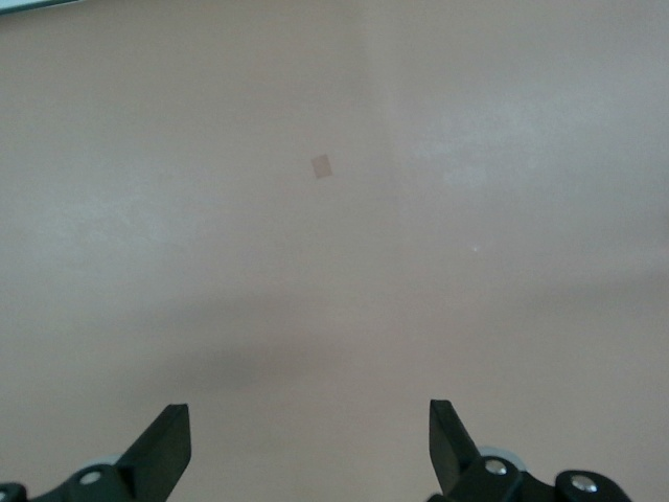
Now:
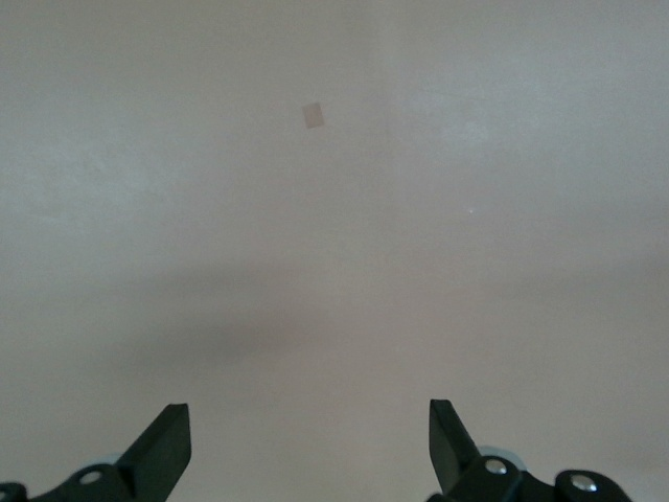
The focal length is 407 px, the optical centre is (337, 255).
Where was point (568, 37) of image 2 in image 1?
[555, 85]
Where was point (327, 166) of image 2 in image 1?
[337, 213]
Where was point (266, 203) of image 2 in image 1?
[280, 249]
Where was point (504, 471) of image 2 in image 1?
on the gripper
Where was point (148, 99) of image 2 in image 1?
[170, 159]
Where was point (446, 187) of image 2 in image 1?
[451, 227]
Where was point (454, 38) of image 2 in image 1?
[449, 91]
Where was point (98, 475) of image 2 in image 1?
on the gripper
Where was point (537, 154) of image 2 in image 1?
[535, 192]
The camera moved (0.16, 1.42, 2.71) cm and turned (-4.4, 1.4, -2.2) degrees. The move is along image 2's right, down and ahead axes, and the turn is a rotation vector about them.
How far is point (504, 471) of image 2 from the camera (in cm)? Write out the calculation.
In image 1: it moves with the camera, so can't triangulate
Depth by eye ≈ 10.1 cm
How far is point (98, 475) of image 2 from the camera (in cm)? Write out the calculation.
In image 1: it moves with the camera, so can't triangulate
Depth by eye ≈ 10.4 cm
